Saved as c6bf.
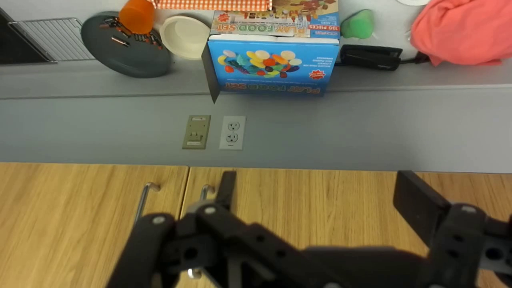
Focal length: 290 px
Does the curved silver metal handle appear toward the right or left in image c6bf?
Left.
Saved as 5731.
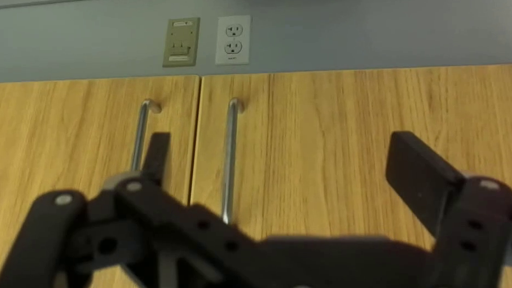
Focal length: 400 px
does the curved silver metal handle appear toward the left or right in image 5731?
Left.
